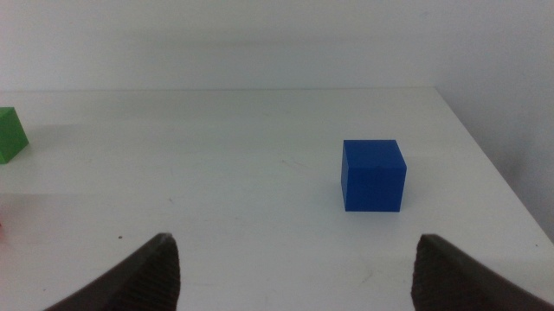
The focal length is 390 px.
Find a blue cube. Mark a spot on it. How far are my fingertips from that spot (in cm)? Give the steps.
Where the fingertips would meet: at (299, 258), depth: about 11.9 cm
Blue cube: at (373, 175), depth: about 35.1 cm
Ahead = object depth - fingertip depth = 35.1 - 11.9 = 23.2 cm
Right of the fingertips: about 8.0 cm
Down from the fingertips: about -1.3 cm
Straight-line distance = sqrt(ahead^2 + right^2 + down^2) = sqrt(23.2^2 + 8.0^2 + (-1.3)^2) = 24.6 cm
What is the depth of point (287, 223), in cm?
36.6
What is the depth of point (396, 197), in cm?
36.4
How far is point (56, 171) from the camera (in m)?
0.446
